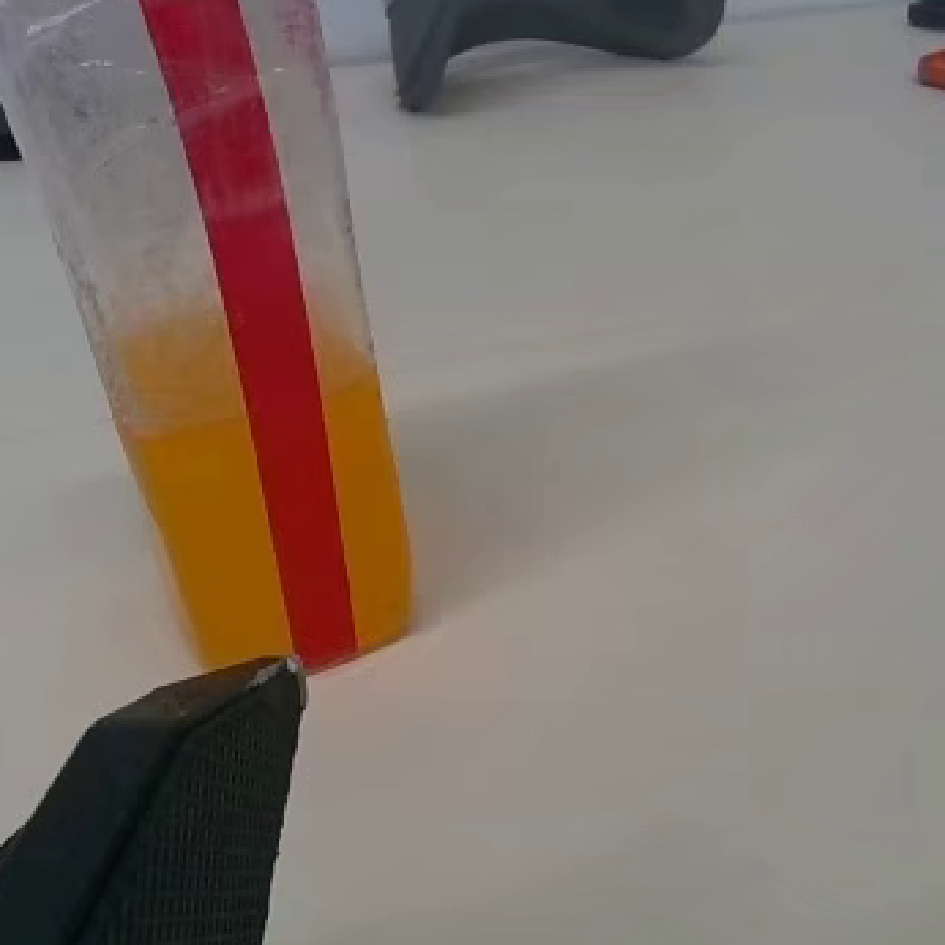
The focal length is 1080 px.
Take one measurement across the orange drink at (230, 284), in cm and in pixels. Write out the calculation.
True size: about 4.4 cm
Endpoints: (79, 315), (355, 260)
Size in the image = sqrt((355 - 79)^2 + (315 - 260)^2) = 281 px
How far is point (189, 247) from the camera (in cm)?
16.5
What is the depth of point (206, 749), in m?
0.08
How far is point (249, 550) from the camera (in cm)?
19.3
